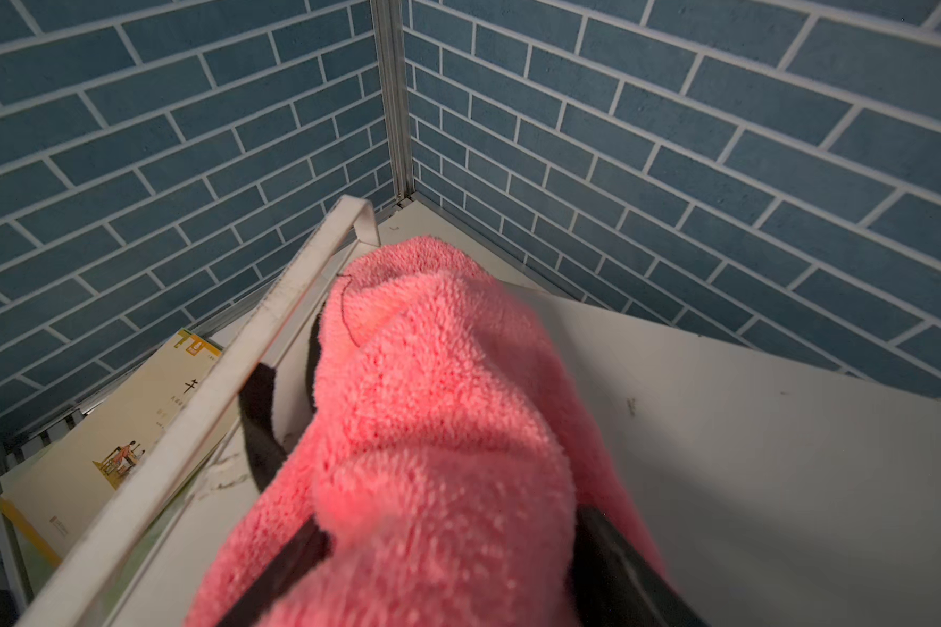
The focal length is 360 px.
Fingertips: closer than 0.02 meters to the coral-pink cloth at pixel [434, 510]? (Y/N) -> N.
